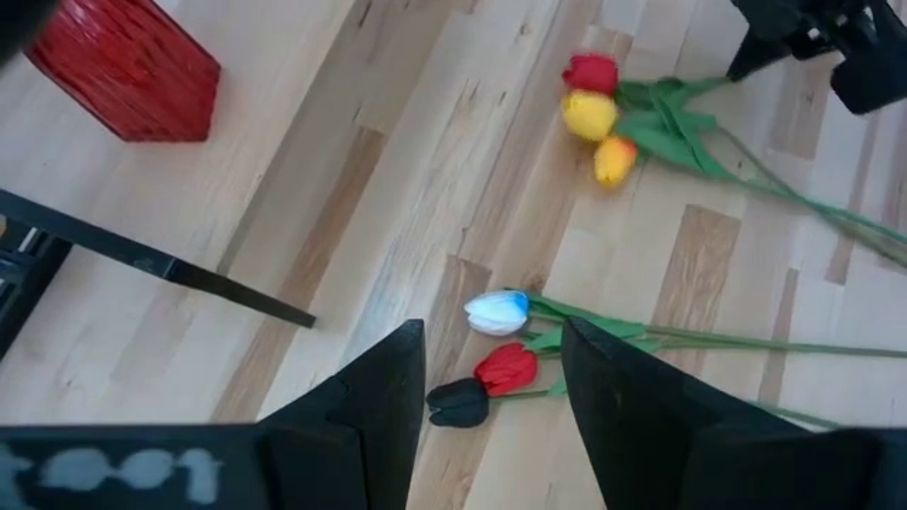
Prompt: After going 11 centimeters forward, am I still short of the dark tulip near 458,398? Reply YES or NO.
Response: YES

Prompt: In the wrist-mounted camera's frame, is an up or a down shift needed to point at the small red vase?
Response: up

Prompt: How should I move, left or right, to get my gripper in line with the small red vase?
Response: left

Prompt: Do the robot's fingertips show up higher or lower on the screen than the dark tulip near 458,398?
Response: higher

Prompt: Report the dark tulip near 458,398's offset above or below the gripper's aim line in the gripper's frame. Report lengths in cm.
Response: down: 15.0

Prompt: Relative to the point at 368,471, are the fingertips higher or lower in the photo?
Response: higher

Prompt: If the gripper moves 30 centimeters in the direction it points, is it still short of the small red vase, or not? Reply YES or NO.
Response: NO

